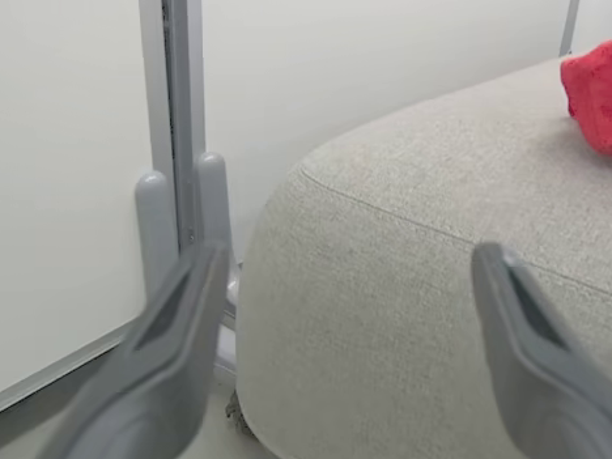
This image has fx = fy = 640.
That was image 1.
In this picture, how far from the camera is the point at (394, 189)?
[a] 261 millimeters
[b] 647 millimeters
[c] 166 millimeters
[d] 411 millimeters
d
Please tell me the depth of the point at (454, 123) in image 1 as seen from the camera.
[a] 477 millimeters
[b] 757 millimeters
a
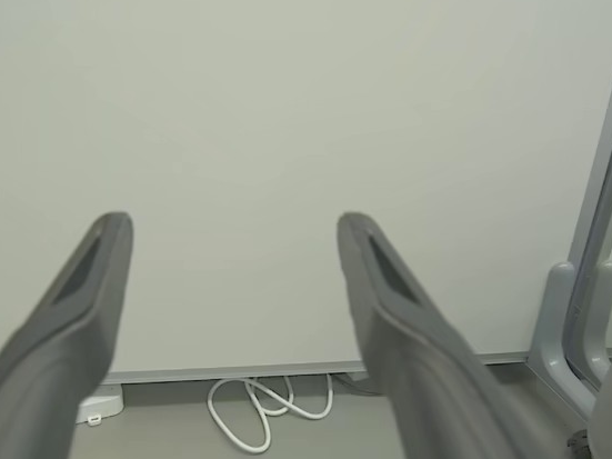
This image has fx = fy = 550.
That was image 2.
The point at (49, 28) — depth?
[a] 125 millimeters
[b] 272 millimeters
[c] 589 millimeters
c
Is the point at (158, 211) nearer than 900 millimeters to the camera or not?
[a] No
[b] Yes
b
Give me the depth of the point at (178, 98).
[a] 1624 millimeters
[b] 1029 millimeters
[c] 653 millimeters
c
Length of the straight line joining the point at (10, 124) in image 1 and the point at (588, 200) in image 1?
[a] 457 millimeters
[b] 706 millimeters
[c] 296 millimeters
a
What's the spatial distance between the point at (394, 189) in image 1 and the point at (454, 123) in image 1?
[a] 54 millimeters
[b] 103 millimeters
b
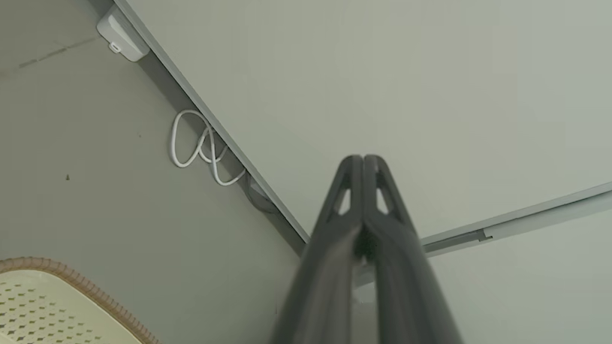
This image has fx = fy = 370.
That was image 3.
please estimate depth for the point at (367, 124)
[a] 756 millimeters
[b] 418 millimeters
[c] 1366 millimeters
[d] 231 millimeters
a
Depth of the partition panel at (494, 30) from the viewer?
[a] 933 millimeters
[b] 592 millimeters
b
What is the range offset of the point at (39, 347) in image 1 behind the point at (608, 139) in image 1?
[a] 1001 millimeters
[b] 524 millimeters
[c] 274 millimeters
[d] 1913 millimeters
c
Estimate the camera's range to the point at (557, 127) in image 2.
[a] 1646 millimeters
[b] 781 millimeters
b
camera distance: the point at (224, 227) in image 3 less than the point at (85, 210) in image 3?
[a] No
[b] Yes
a
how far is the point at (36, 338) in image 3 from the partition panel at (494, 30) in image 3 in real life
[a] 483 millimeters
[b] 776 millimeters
b
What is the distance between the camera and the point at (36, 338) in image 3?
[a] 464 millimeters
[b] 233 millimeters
a
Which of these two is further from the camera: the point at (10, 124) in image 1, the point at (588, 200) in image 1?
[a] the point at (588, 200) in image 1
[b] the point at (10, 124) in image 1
b
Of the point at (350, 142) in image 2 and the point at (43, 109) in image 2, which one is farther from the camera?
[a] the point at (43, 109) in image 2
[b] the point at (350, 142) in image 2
b
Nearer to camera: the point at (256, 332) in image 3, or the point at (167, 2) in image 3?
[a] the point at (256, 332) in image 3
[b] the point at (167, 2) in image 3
b
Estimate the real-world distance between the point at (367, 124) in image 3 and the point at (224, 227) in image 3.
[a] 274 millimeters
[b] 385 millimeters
b
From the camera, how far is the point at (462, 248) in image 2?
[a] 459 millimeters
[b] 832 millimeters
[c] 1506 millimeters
b
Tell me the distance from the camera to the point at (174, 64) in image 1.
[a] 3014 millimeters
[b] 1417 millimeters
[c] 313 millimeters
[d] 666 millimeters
d
